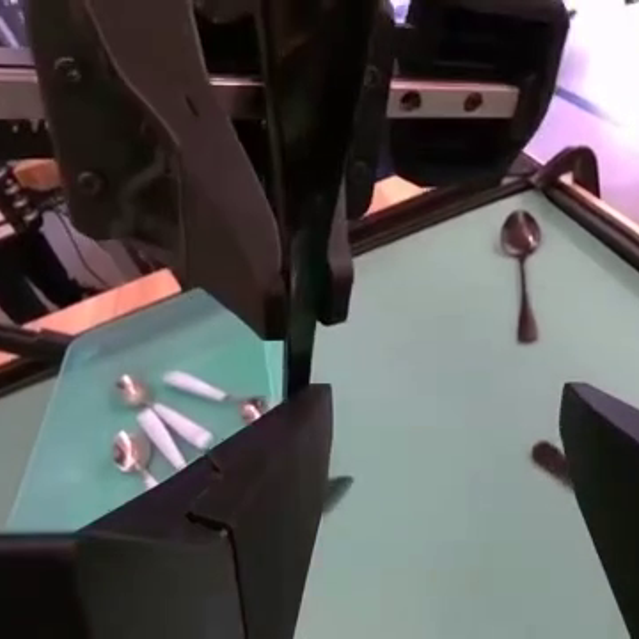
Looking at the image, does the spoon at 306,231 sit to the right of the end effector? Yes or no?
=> No
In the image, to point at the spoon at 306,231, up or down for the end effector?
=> Up
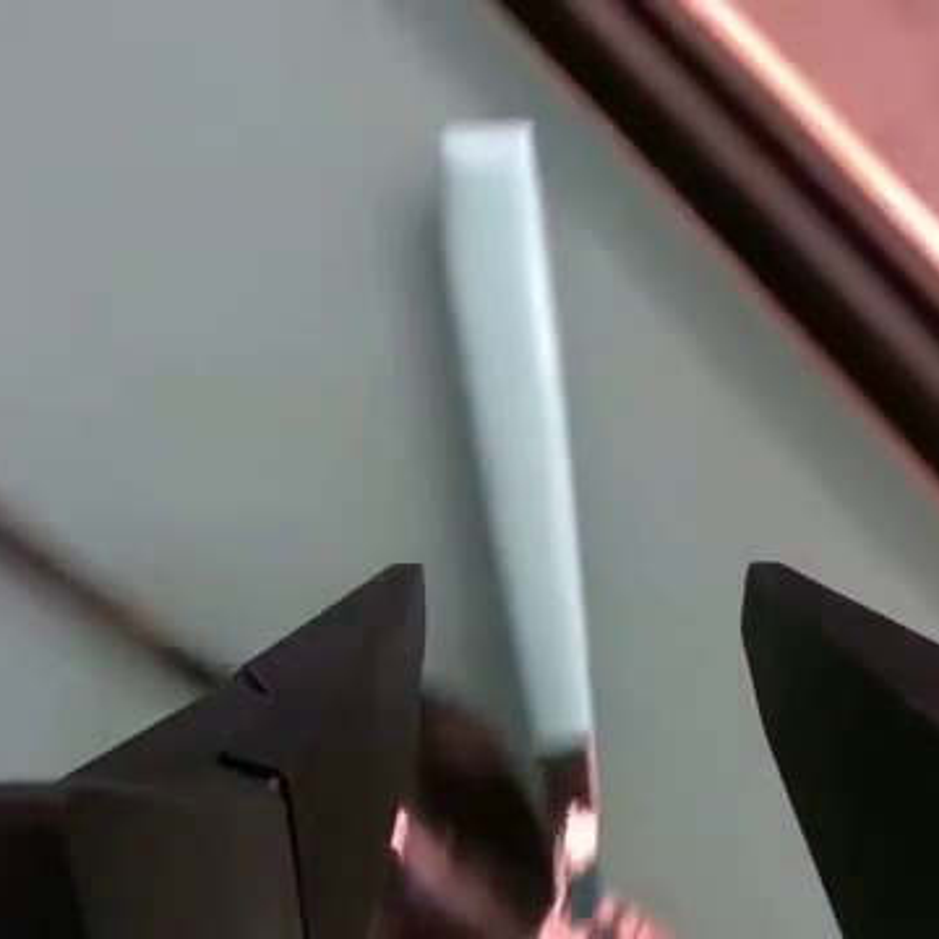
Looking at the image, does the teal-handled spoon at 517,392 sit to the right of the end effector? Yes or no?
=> No
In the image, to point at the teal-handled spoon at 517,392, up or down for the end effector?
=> Up
